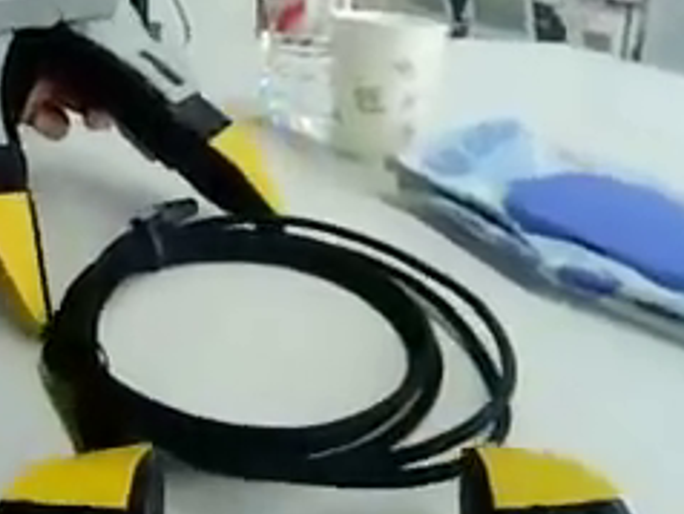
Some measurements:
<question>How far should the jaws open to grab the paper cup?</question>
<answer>0.059m</answer>
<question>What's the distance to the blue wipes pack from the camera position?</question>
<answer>0.245m</answer>
